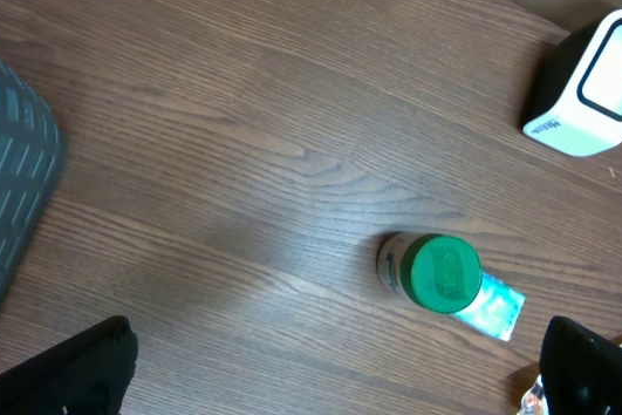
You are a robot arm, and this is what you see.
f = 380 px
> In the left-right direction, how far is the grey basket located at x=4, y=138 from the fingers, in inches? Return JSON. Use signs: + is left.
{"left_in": 7.4}
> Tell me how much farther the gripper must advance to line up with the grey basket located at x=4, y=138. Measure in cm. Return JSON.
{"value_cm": 14.6}
